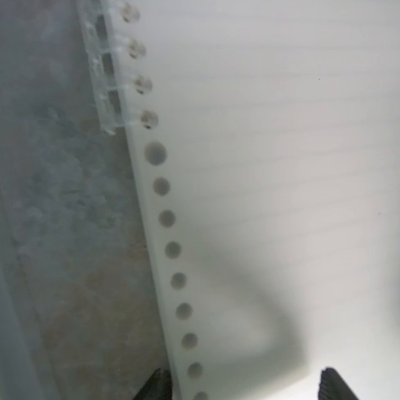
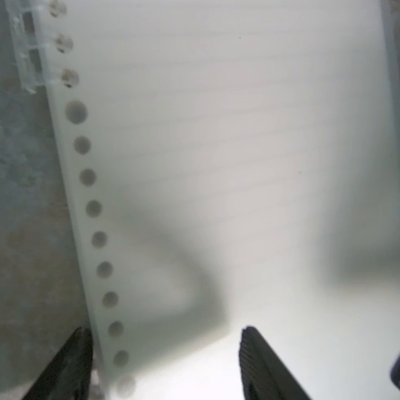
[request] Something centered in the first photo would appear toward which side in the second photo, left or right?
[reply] left
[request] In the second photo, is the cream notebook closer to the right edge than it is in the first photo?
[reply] no
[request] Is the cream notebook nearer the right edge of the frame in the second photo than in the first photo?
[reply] no
